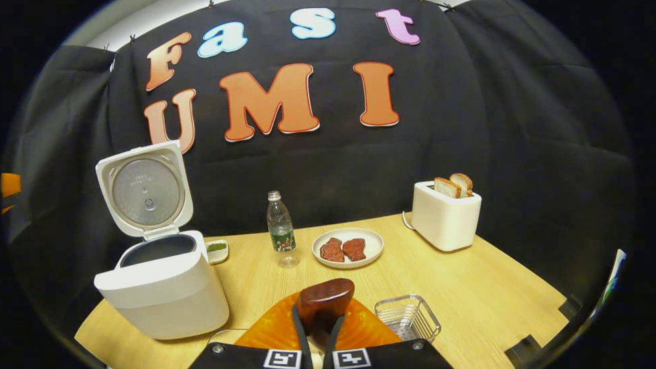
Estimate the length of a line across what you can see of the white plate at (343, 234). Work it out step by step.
Actual size ≈ 20.2 cm
Opposite edges: (312, 248), (382, 248)
Size in the image = 382 − 312 = 70 px
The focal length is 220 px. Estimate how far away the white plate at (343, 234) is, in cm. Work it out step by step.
Distance = focal length × actual size ÷ size in the image = 220 × 20.2 ÷ 70 = 63.5 cm
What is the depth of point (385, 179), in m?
0.823
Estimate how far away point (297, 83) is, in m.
0.693
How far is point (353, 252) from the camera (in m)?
0.550
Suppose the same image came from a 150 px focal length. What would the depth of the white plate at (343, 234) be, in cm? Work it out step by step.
Distance = focal length × actual size ÷ size in the image = 150 × 20.2 ÷ 70 = 43.3 cm
